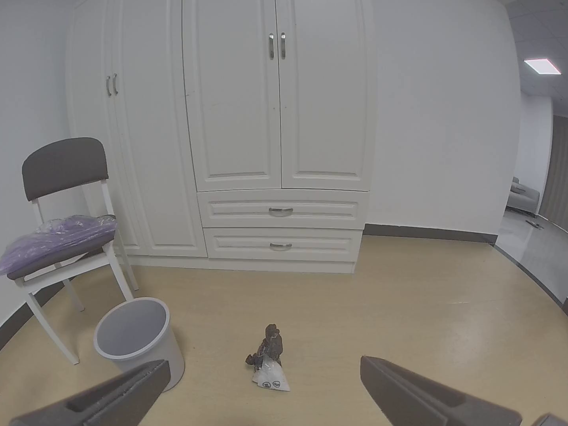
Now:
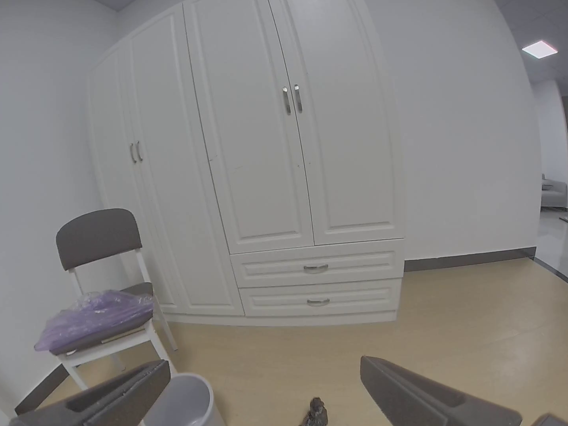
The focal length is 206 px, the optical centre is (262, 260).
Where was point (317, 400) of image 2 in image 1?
[272, 326]
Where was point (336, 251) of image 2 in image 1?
[302, 195]
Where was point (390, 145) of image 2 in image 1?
[365, 102]
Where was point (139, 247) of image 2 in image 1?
[105, 178]
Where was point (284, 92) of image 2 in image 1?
[270, 38]
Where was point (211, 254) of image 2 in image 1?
[178, 191]
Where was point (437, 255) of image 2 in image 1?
[400, 224]
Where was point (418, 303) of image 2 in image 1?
[376, 261]
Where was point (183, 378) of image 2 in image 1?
[140, 302]
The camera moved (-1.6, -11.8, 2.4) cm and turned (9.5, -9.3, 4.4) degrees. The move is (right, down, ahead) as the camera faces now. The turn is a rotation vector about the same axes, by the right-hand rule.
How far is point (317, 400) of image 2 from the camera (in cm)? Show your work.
Match in image 1: (272, 326)
Lens distortion: too large to triangulate
Depth by eye ≈ 50.3 cm
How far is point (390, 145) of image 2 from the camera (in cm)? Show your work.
Match in image 1: (365, 102)
Lens distortion: too large to triangulate
Depth by eye ≈ 64.5 cm
